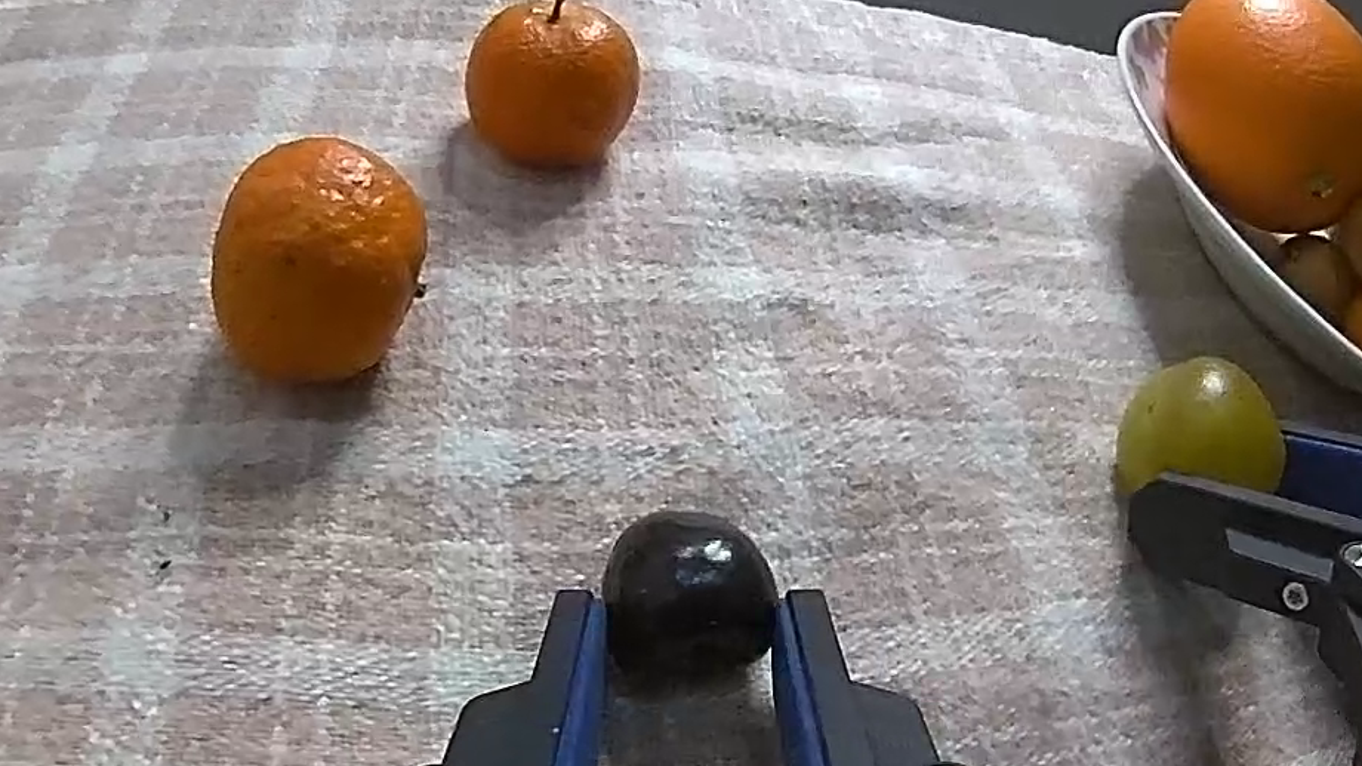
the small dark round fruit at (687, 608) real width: 0.9 inches.
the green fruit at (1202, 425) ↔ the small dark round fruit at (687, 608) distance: 4.0 inches.
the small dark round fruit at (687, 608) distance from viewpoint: 4.6 inches.
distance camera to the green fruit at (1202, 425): 5.9 inches.
